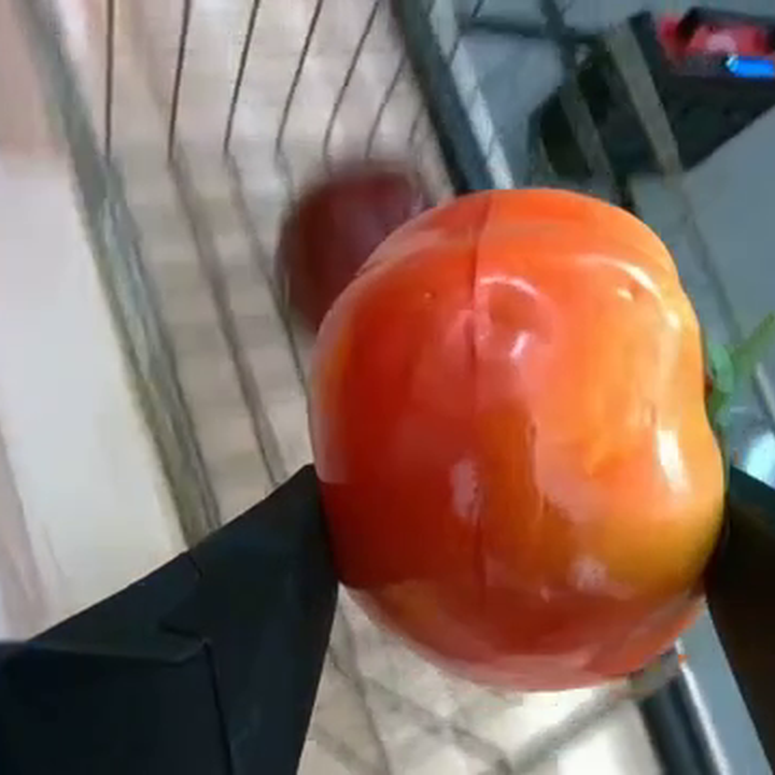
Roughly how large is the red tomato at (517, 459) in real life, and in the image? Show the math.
Actual size: about 6.5 cm
Opposite edges: (517, 190), (517, 689)
Size in pixels = 689 - 190 = 499 px
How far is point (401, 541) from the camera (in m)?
0.084
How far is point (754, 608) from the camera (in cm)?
8.7
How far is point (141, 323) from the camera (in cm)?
28.4
